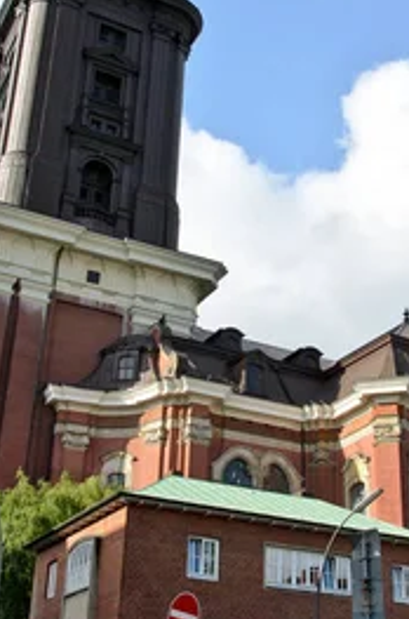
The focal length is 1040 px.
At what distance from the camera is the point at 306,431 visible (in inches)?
1966

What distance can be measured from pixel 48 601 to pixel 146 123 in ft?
117

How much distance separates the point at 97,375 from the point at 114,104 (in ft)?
58.2

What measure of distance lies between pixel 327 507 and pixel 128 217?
29.5m

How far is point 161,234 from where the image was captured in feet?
192

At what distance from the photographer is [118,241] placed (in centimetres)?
5513

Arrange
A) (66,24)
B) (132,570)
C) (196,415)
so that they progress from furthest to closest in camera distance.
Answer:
1. (66,24)
2. (196,415)
3. (132,570)

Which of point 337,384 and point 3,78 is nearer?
point 337,384

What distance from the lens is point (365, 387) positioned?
47.1m

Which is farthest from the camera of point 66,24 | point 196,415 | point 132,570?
point 66,24

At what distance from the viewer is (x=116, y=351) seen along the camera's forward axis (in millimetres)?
51340

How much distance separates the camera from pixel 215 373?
50.8 meters

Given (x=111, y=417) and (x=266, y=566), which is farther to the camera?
(x=111, y=417)

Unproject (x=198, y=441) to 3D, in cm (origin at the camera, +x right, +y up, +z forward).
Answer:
(-25, -575, 4545)

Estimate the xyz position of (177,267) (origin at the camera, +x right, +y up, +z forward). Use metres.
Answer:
(-1.46, 2.31, 56.32)

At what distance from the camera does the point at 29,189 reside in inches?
2170

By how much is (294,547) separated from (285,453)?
69.8ft

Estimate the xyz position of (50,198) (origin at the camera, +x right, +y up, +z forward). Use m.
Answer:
(-8.23, 5.92, 55.60)

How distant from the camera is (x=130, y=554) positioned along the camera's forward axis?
2555cm

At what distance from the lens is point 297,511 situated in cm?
2939

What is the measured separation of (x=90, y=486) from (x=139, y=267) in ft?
65.0

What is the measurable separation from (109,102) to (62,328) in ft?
50.4

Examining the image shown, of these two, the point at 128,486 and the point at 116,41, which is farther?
the point at 116,41
